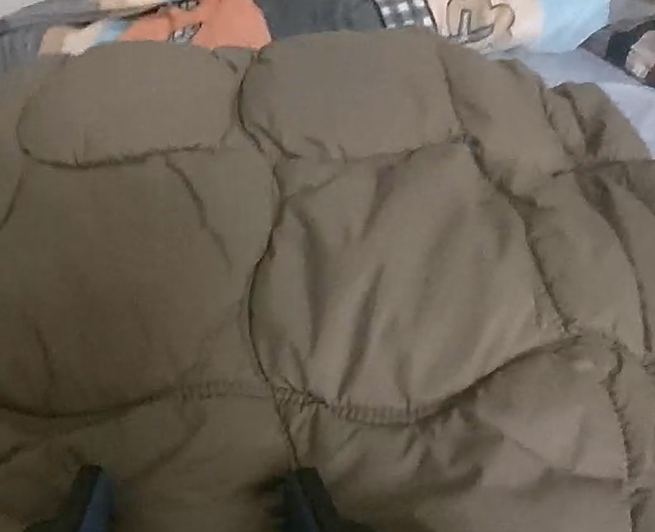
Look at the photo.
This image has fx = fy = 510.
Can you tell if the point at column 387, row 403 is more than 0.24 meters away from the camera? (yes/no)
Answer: No.
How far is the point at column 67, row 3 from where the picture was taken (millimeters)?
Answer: 508
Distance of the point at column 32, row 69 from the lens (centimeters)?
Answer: 20.5
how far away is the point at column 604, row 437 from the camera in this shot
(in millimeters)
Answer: 120
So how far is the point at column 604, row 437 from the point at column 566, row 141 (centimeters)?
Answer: 15.5
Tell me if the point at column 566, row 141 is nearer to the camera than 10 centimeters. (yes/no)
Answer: No.
